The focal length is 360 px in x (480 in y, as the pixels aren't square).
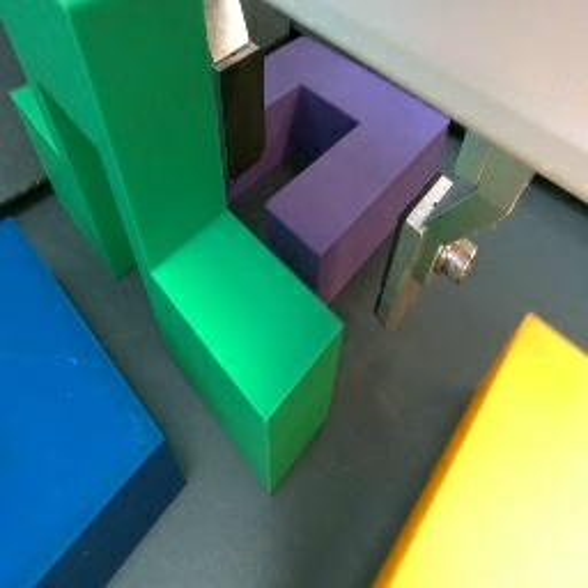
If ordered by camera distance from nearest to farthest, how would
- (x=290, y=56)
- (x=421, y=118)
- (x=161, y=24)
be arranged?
1. (x=161, y=24)
2. (x=421, y=118)
3. (x=290, y=56)

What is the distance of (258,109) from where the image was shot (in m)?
0.176

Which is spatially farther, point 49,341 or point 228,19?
point 228,19

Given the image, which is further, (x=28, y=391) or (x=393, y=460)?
(x=393, y=460)

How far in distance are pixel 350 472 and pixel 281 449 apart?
0.033 metres

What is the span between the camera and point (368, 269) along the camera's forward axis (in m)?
0.169

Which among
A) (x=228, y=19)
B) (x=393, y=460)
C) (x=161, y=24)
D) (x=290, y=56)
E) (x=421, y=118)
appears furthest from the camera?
(x=290, y=56)

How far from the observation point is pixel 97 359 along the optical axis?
0.358ft

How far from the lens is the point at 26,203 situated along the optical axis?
7.35 inches

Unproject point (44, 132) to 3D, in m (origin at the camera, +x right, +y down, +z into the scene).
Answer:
(-0.096, -0.049, 0.141)

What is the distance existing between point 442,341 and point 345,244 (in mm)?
52

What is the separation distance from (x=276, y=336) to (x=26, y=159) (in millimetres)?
163

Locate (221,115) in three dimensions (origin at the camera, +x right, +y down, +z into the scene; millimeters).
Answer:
(-30, -61, 162)

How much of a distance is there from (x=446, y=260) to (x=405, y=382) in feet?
0.133

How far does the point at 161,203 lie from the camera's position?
99 mm

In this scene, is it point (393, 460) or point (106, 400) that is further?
point (393, 460)

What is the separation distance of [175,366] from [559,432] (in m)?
0.126

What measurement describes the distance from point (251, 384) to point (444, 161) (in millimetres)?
175

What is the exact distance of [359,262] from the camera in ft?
0.544

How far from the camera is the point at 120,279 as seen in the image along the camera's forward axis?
16.4 centimetres

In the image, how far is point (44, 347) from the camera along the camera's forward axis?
0.110 metres

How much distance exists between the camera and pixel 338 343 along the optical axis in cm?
10.3

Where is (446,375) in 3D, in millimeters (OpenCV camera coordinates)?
(64, 24, 143)
